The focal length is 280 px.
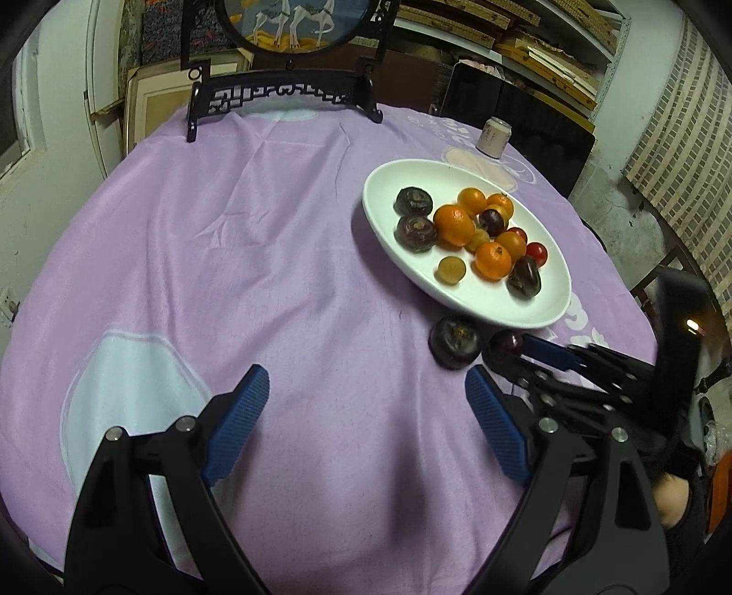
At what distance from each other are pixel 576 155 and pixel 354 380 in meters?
1.760

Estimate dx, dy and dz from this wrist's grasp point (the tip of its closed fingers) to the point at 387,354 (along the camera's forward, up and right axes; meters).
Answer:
(0.064, -0.010, 0.015)

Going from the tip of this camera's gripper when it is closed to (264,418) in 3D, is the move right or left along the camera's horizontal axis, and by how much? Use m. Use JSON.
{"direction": "left", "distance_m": 0.060}

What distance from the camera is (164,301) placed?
173 millimetres

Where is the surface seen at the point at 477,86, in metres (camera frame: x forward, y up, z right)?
(0.936, 0.906, 0.495)

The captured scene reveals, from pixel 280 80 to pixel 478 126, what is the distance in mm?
1026

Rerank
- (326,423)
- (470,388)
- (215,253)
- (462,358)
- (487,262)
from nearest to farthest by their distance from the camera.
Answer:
(470,388) → (326,423) → (462,358) → (215,253) → (487,262)

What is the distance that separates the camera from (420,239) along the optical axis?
250 mm

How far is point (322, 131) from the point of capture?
42.6 centimetres

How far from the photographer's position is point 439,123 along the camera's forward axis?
61.5cm

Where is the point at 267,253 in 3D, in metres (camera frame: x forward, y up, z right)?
(0.224, 0.031, -0.082)

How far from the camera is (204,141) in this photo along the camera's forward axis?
0.348 meters

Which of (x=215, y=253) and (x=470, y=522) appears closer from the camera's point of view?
(x=470, y=522)

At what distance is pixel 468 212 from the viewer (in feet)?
1.026

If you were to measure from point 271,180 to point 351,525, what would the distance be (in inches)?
12.97

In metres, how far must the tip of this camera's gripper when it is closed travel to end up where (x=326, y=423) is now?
0.056

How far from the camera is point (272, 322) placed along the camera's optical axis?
0.187m

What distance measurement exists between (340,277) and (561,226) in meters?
0.425

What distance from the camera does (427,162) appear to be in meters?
0.339

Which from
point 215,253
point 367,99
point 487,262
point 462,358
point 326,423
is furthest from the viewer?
point 367,99

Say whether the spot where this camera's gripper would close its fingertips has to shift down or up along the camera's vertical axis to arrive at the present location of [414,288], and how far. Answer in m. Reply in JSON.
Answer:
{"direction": "up", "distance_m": 0.037}

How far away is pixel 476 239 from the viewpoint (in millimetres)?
272

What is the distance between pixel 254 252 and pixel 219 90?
39.3 centimetres

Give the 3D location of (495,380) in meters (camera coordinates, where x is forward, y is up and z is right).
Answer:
(0.191, -0.068, 0.098)

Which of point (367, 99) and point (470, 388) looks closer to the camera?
point (470, 388)

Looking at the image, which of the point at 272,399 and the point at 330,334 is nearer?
the point at 272,399

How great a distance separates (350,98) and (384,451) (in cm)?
64.5
